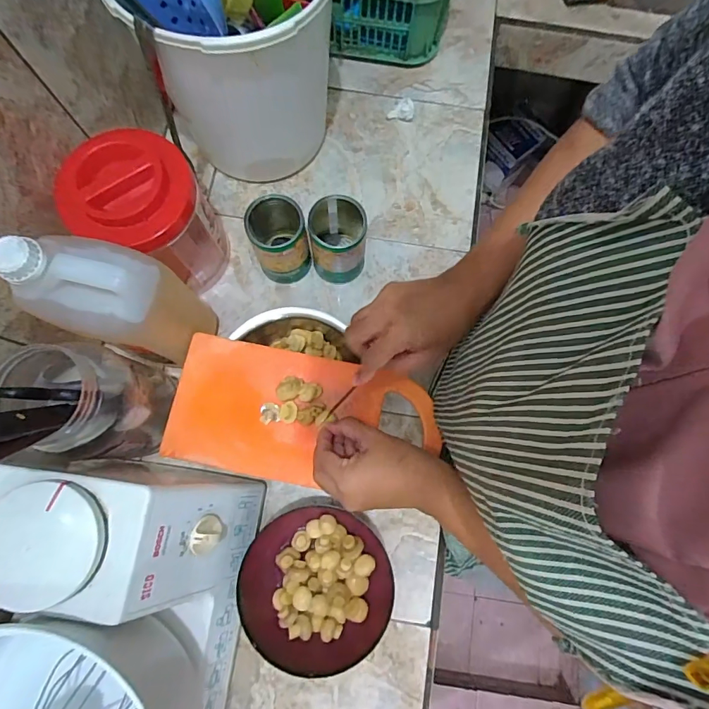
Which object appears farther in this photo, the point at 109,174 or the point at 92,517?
the point at 109,174

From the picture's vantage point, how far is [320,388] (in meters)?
0.483

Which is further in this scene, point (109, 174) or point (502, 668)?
point (502, 668)

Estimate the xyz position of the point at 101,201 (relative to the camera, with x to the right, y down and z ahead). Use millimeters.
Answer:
(-260, -158, 437)

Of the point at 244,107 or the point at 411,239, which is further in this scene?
the point at 411,239

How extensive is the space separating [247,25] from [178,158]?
6.49 inches

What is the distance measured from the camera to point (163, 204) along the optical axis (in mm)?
459

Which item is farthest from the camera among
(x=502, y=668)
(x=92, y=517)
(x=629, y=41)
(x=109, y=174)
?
(x=502, y=668)

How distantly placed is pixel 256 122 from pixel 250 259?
177mm

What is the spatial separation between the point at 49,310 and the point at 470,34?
0.764 metres

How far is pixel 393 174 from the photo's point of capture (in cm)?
64.6

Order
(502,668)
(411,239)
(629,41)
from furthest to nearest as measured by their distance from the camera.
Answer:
(502,668)
(629,41)
(411,239)

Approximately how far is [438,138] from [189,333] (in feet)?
1.576

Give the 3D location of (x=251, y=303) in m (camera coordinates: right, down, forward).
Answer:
(-0.145, -0.072, 0.596)

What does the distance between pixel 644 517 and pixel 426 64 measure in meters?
0.742

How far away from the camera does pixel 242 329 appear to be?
505 mm

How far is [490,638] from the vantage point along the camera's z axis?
1.233m

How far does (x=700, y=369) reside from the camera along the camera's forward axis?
0.174 metres

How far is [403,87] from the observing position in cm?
67.9

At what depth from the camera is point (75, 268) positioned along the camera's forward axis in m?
0.359

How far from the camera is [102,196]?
1.434 feet

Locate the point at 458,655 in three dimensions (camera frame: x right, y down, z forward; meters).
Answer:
(0.297, 0.861, 1.211)

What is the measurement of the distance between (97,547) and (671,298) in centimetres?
43.2
